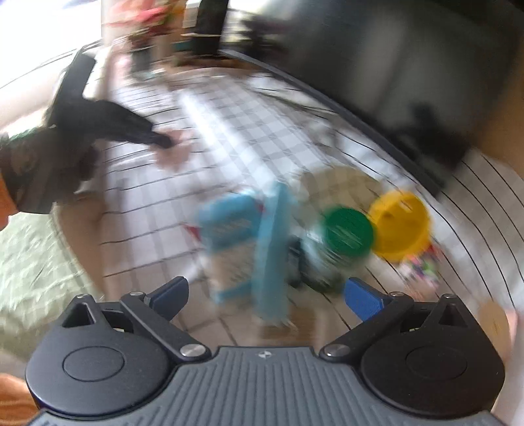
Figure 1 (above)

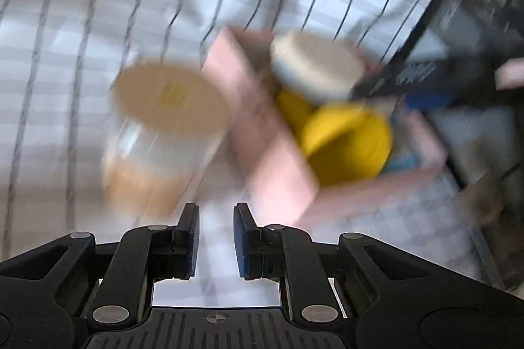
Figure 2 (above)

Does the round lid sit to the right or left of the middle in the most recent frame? left
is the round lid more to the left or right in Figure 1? right
